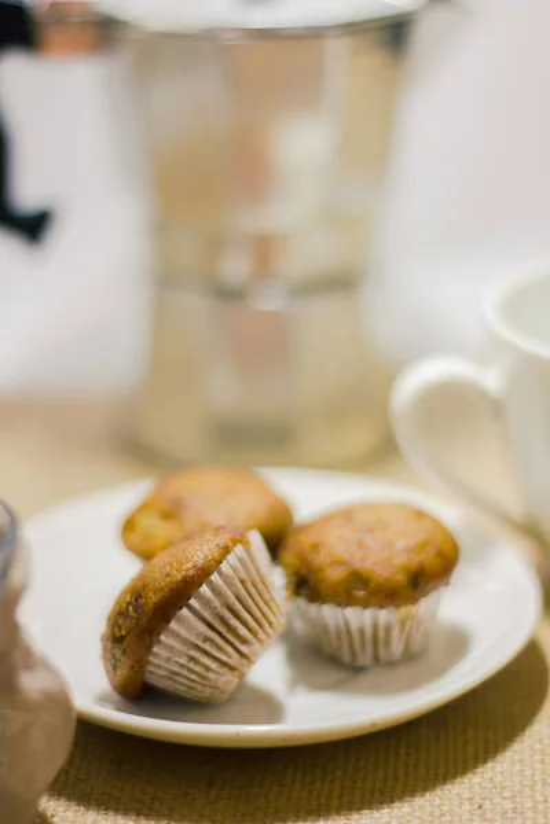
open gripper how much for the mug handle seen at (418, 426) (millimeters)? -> That'd be about 39 millimeters.
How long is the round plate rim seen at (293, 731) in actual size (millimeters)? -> Maybe 137 millimeters.
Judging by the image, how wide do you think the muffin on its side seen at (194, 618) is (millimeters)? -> Something like 60 millimeters.
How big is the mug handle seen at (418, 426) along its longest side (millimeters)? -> It comes to about 67 millimeters.
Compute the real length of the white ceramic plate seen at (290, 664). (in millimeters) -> Maybe 160 millimeters.
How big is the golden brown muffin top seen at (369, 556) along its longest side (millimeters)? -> 55 millimeters, roughly.
